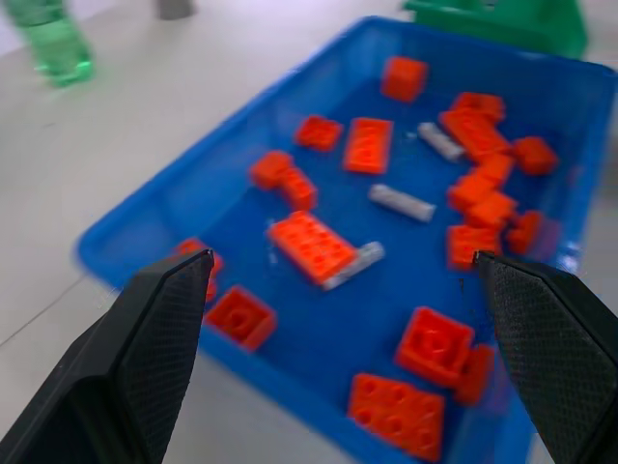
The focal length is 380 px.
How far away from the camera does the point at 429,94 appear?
1.233ft

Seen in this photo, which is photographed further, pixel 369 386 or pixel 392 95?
pixel 392 95

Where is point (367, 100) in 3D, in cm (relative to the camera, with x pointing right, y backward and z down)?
(5.7, -37.1, -13.3)

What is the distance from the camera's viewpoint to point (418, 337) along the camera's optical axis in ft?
0.661

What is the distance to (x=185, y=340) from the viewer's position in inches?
3.16

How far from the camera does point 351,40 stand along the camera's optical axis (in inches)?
13.98

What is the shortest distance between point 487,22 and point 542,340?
349mm

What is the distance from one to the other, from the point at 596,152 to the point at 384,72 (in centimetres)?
21.6

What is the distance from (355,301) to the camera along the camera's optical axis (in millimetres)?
236

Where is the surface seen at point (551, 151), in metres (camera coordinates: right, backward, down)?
(0.204, -0.315, -0.070)

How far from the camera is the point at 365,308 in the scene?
9.11 inches

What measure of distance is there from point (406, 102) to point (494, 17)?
10.2 centimetres

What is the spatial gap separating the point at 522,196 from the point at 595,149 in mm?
55

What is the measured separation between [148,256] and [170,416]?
0.603 ft

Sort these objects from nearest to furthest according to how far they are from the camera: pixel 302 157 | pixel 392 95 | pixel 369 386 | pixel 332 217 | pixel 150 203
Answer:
pixel 369 386, pixel 150 203, pixel 332 217, pixel 302 157, pixel 392 95

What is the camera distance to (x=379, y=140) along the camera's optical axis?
0.316 metres

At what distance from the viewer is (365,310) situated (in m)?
0.231

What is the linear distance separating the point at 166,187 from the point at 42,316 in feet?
0.385

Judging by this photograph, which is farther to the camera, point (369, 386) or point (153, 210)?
point (153, 210)

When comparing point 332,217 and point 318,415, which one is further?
point 332,217

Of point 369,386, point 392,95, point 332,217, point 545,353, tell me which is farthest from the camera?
point 392,95

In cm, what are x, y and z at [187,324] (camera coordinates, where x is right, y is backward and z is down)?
(-2.7, -8.2, 2.0)

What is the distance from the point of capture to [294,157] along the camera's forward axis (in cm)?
32.0
